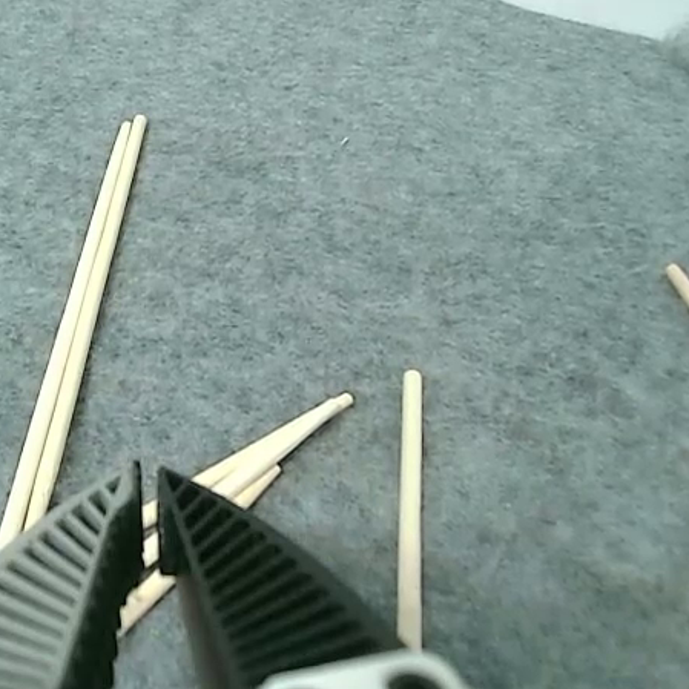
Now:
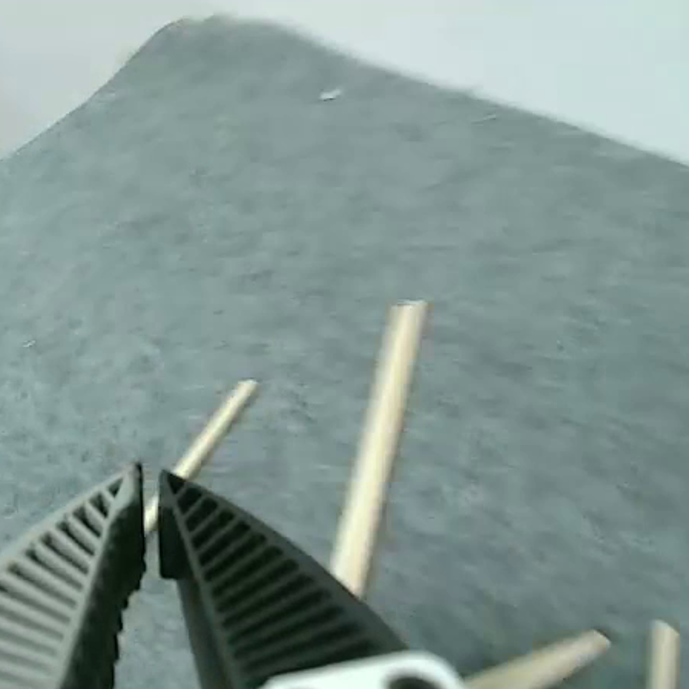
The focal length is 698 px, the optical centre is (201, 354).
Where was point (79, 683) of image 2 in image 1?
on the gripper
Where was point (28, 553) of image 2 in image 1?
on the gripper
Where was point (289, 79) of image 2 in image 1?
out of view
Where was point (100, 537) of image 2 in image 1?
on the gripper
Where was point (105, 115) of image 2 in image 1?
out of view
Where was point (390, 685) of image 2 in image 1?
on the gripper
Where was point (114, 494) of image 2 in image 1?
on the gripper
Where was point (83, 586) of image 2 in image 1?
on the gripper
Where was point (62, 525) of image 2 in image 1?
on the gripper
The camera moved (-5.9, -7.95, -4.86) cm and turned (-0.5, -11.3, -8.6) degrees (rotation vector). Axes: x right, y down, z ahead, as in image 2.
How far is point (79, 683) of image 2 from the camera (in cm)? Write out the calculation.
In image 1: it moves with the camera, so can't triangulate
Depth by eye ≈ 8.6 cm
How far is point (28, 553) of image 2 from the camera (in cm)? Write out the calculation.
In image 1: it moves with the camera, so can't triangulate
Depth by eye ≈ 10.2 cm
